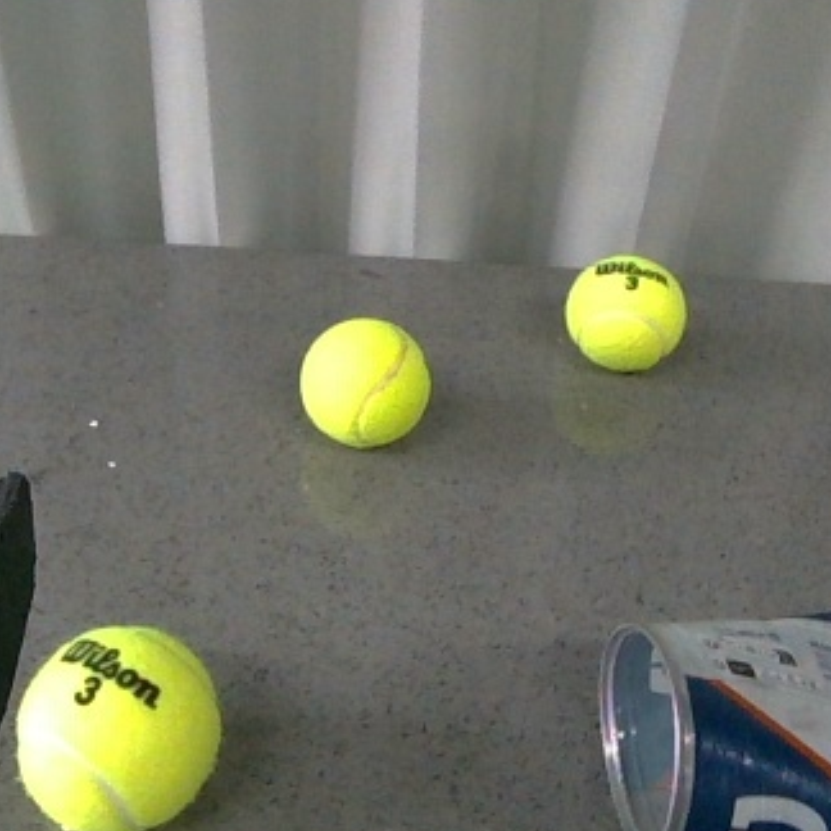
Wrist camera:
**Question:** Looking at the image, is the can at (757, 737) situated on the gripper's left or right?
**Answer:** Right.

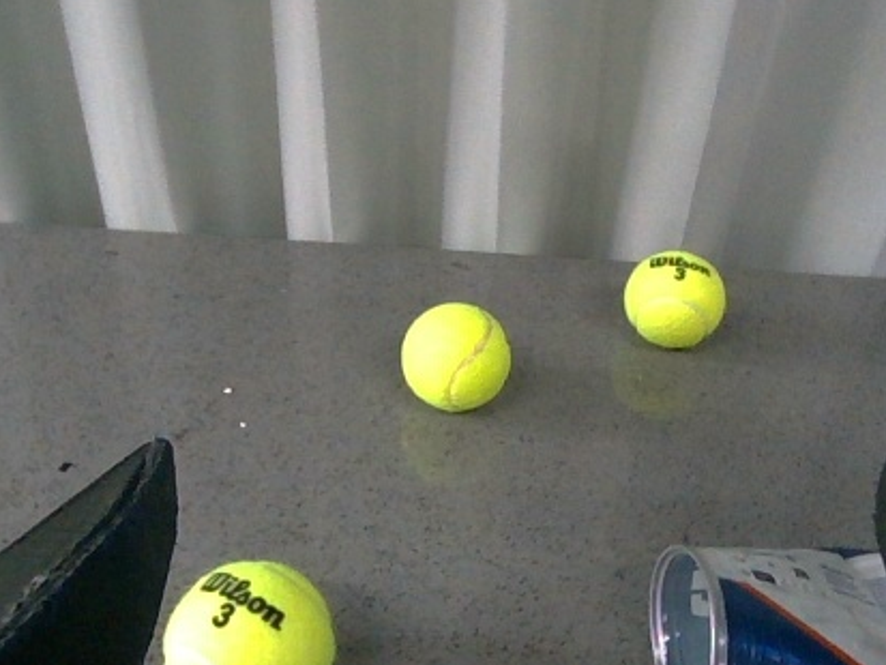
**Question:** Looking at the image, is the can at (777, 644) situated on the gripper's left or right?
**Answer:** Right.

